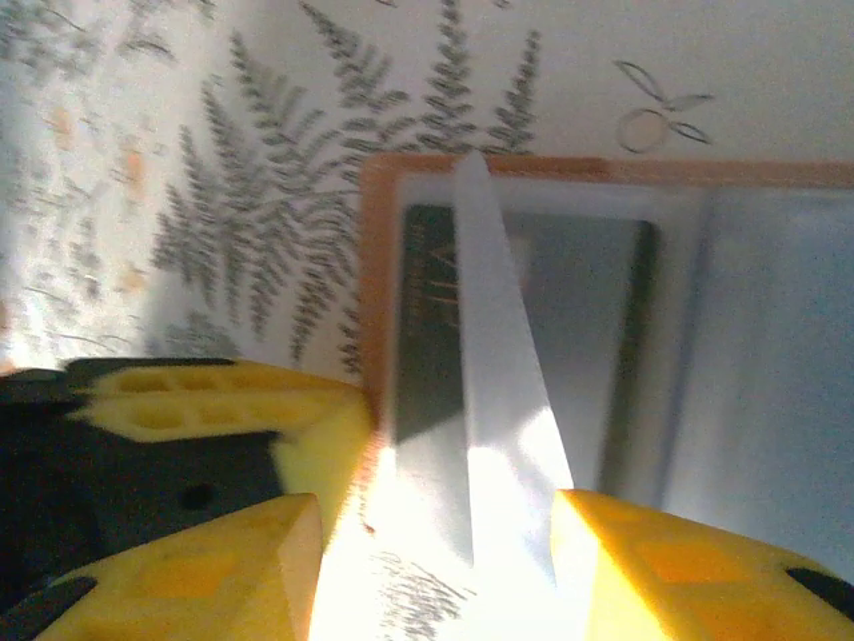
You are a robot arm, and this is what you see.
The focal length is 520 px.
approach-axis distance from the jaw tips to the white card located at (501, 401): 1 in
left or right from the jaws to the white card located at (501, 401): Right
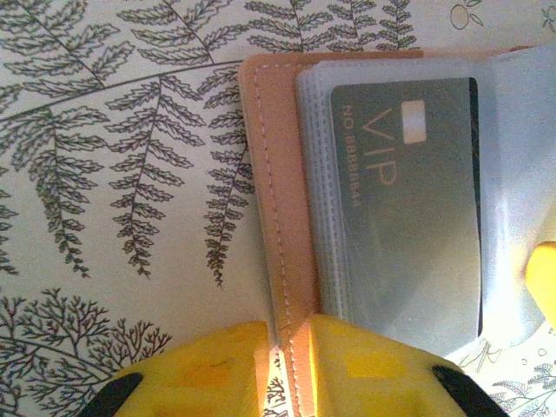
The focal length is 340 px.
left or right from the jaws to the grey card located at (408, 208): Right
